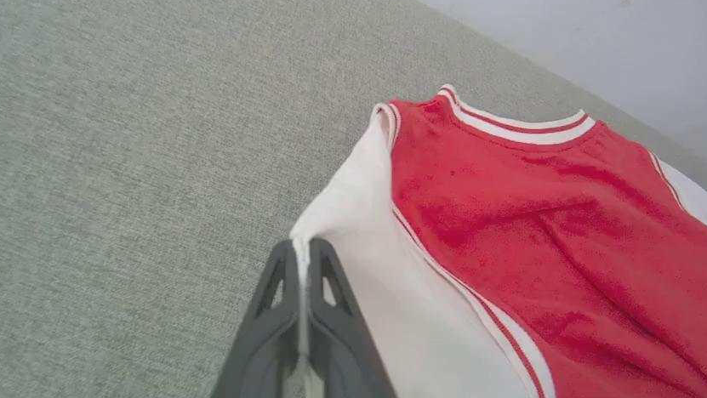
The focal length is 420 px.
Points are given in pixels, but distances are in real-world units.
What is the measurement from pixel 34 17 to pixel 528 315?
0.276m

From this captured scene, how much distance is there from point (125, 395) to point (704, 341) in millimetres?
287

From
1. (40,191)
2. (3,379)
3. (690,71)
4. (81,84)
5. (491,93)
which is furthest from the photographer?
(690,71)

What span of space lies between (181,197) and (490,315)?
0.467 feet

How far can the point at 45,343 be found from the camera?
13.2 cm

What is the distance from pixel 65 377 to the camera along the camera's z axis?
0.131 metres

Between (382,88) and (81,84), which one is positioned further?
(382,88)

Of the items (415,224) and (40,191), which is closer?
(40,191)

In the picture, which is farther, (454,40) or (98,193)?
(454,40)

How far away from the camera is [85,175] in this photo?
160 millimetres

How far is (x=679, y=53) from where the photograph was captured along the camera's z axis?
1.688 ft

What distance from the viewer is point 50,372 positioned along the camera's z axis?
0.130m

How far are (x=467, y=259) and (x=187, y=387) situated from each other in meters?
0.138

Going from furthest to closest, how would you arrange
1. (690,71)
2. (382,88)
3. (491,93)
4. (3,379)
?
(690,71) → (491,93) → (382,88) → (3,379)

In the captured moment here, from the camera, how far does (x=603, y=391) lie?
0.671ft

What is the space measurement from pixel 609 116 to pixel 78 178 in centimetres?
42.4

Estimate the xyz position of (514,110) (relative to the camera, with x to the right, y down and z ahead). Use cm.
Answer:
(11.6, -6.5, 31.6)

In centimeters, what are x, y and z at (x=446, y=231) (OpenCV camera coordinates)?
(4.5, 1.6, 21.2)

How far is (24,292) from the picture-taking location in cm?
13.6

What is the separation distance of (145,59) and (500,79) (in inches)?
10.27

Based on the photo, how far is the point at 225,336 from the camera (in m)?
0.155

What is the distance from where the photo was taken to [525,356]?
18.6 centimetres

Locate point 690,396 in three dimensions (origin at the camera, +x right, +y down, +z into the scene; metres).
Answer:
(0.176, 0.104, 0.230)
